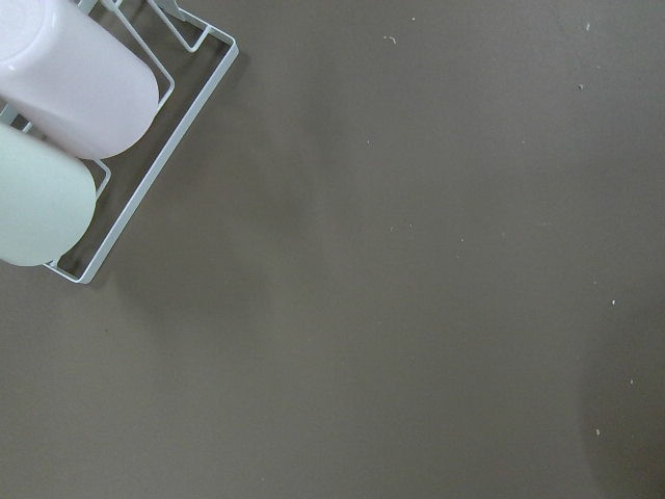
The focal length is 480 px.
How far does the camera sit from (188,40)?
396 mm

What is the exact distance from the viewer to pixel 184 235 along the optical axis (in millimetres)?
375

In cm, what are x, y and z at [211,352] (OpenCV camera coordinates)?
(-9.1, 7.5, 36.2)

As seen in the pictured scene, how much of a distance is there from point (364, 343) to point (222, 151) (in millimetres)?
187

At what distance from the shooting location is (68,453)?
1.150ft

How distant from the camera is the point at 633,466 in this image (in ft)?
1.157

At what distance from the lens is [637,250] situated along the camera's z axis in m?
0.376

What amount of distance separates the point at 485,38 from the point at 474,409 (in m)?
0.297

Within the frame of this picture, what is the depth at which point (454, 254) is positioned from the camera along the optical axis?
37.4 cm

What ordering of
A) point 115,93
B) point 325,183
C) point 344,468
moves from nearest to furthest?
point 115,93, point 344,468, point 325,183

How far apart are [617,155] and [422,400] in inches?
9.84

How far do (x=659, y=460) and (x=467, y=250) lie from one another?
20.7cm

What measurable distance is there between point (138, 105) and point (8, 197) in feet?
0.291

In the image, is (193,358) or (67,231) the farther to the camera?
(193,358)

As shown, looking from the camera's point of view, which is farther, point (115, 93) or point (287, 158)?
point (287, 158)

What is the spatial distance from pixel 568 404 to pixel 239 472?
0.811 feet

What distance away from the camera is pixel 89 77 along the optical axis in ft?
0.842

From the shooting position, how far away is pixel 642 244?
0.377 metres

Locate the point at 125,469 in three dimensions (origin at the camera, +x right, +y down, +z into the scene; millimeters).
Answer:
(-150, 157, 349)

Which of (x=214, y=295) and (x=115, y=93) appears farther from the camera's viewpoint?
(x=214, y=295)

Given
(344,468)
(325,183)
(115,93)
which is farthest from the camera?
(325,183)

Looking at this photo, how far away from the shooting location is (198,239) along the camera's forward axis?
37.4 cm

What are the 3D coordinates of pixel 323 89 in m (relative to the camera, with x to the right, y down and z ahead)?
(-0.008, -0.132, 0.393)
